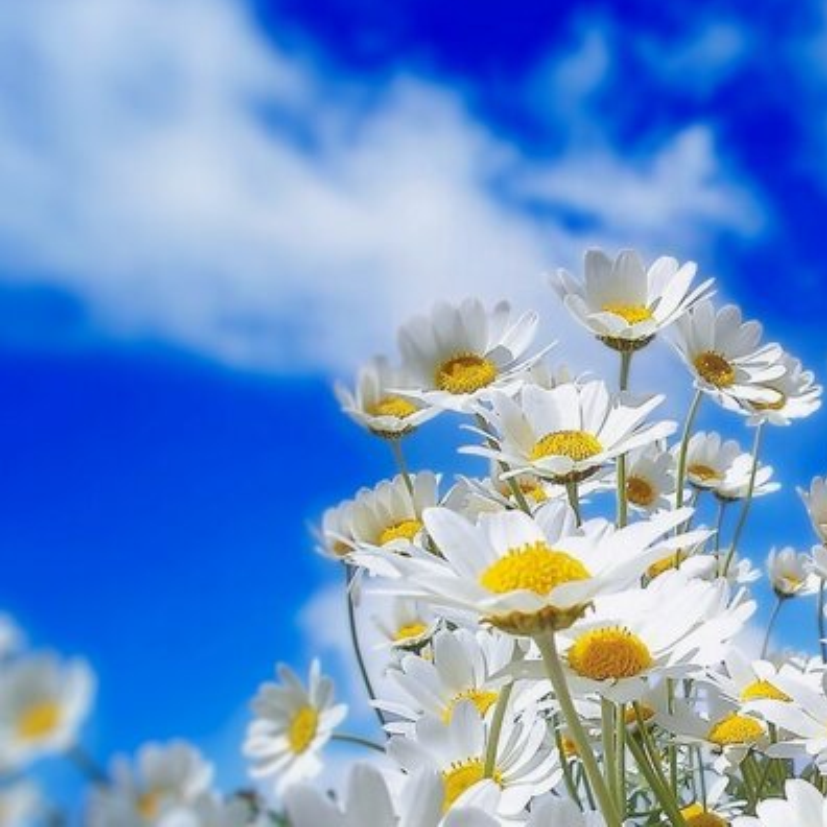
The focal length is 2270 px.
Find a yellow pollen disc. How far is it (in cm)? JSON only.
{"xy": [533, 571], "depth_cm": 33.6}
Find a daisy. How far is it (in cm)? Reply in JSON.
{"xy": [531, 562], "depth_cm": 33.9}
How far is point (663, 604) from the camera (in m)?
0.372
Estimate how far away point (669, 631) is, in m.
0.371
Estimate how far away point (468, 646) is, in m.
0.416
